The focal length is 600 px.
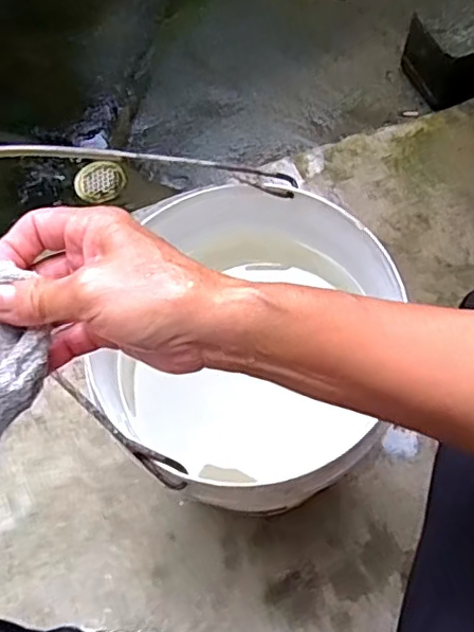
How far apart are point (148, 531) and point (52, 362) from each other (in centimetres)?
59.4

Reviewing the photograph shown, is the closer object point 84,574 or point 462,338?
point 462,338

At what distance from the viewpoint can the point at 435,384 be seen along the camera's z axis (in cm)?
27.4

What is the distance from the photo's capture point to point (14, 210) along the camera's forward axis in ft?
4.468

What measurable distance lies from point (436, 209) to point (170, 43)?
87.1cm

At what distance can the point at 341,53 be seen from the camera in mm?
1408

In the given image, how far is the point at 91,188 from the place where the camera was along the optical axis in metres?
1.342

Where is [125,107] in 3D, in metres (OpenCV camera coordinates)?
(-0.267, -0.500, 1.422)

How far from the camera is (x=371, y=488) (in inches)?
32.93

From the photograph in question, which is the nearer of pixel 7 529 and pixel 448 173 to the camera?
pixel 7 529

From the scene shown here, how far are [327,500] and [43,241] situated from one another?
0.647m

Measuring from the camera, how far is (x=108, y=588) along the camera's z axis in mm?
813

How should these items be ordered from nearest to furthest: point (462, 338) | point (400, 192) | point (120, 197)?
point (462, 338) < point (400, 192) < point (120, 197)

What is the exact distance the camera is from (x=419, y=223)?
100.9 cm

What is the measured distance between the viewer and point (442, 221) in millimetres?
1009

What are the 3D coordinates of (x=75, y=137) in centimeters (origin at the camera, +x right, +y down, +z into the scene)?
(-37.8, -42.0, 140.1)

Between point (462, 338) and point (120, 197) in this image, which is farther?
point (120, 197)

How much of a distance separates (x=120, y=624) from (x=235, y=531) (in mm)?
179

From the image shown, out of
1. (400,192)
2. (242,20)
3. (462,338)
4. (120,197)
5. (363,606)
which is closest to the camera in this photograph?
(462,338)

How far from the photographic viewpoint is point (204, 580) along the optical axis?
809 millimetres

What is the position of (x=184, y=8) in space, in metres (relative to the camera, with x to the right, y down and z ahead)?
(-0.140, -0.819, 1.565)

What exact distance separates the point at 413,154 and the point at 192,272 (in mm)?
914

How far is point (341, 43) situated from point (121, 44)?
0.560 m
